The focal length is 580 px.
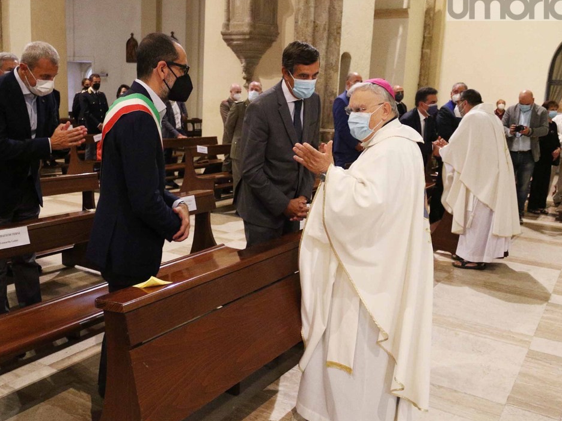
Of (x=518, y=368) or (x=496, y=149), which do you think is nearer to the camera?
(x=518, y=368)

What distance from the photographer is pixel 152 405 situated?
2.16m

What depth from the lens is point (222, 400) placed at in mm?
2991

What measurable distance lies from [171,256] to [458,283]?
104 inches

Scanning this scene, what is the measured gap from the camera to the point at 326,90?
8.90 metres

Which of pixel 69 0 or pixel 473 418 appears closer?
pixel 473 418

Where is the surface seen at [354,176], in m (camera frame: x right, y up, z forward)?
(0.32, 0.15, 2.51)

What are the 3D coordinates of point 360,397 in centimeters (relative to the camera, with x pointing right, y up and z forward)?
(35, -83, 255)

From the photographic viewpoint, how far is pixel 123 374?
2108mm

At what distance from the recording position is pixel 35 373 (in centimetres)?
319

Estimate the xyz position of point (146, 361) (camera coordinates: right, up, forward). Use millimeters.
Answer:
(-497, -557, 2125)

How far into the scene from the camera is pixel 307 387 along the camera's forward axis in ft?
8.85

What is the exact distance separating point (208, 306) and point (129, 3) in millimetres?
16362

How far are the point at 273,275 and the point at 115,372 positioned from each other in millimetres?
960

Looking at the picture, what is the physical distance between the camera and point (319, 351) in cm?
263

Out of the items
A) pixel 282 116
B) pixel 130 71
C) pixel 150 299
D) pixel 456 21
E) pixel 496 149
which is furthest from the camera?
pixel 130 71

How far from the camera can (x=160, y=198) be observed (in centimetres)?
242

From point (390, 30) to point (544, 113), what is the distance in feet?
17.7

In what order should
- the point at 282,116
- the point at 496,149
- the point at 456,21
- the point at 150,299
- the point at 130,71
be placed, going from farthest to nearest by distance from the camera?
the point at 130,71, the point at 456,21, the point at 496,149, the point at 282,116, the point at 150,299

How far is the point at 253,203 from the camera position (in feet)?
10.9

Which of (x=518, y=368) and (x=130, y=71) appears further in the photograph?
(x=130, y=71)

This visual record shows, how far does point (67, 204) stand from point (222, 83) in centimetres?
341

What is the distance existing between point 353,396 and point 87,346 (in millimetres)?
1825
